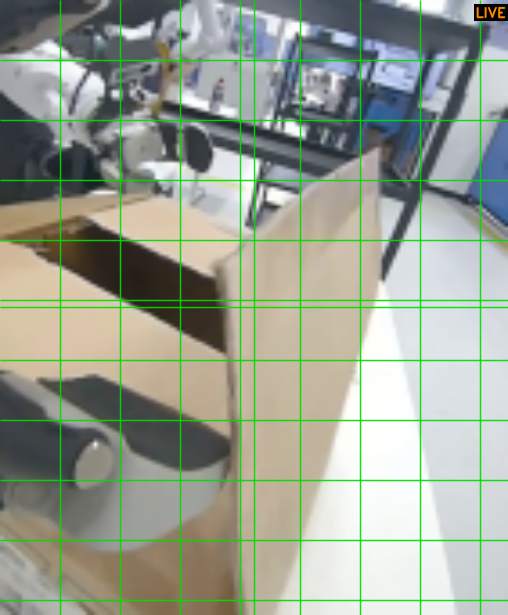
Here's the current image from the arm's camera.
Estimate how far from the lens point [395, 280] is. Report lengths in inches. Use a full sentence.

Point [395, 280] is at a depth of 94.5 inches.

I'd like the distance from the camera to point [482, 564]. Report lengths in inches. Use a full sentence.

The camera depth at point [482, 564] is 43.4 inches.

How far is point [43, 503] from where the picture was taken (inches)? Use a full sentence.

The z-distance from the camera to point [43, 503] is 3.3 inches.

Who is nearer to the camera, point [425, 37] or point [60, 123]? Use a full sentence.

Comparing how far point [425, 37] and point [60, 123] are from the camera, the nearer is point [60, 123].

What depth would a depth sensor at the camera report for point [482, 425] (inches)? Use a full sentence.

The camera is separated from point [482, 425] by 61.2 inches.

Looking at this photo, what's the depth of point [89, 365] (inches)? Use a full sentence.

Seen from the camera, point [89, 365] lies at a depth of 7.6 inches.

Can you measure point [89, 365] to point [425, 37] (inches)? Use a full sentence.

The actual distance between point [89, 365] and point [425, 37] is close to 38.2 inches.

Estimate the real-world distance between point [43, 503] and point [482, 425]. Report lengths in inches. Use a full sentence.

As the crow flies, point [43, 503] to point [482, 425] is 67.8 inches.

